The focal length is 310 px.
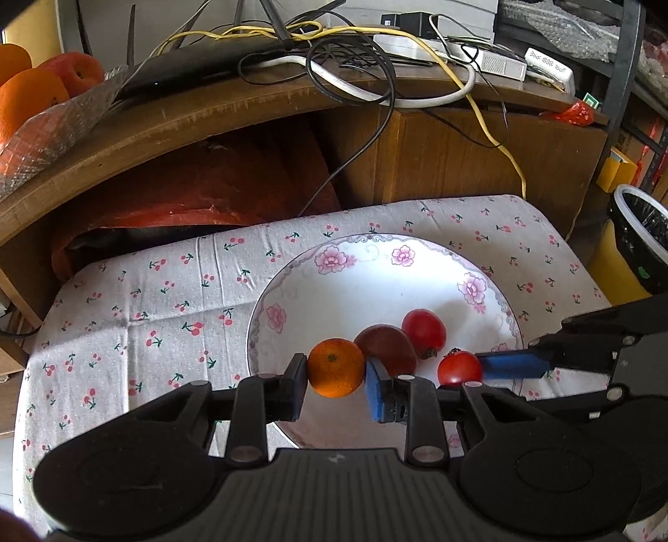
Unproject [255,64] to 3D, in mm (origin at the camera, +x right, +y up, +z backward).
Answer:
(-81, 228, -247)

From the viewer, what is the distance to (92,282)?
0.25 meters

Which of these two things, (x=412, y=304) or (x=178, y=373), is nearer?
(x=178, y=373)

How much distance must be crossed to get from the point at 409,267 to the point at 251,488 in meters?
0.22

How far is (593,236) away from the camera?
57.2 cm

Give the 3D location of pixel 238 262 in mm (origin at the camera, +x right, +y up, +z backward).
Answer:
(-85, 23, -262)

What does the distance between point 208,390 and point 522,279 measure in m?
0.28

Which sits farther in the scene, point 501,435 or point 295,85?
point 295,85

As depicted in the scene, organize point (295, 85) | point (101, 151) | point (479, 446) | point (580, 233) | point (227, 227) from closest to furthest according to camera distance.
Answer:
point (479, 446), point (101, 151), point (295, 85), point (227, 227), point (580, 233)

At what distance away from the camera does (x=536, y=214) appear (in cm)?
31.3

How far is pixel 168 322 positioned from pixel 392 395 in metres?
0.20

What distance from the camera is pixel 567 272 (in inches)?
10.25

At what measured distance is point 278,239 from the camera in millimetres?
276

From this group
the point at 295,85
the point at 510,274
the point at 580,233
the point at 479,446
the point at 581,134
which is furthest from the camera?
the point at 580,233

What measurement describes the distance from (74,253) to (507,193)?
0.52m

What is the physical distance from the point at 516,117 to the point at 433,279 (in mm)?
233

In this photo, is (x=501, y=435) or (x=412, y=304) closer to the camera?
(x=501, y=435)

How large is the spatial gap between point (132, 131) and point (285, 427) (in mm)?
216

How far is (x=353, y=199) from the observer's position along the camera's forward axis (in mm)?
407

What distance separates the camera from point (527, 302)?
0.24 metres

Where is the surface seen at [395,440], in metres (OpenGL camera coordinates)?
(0.036, -0.091, -0.169)

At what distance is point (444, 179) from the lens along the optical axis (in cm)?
31.1

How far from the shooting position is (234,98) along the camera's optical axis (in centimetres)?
18.2
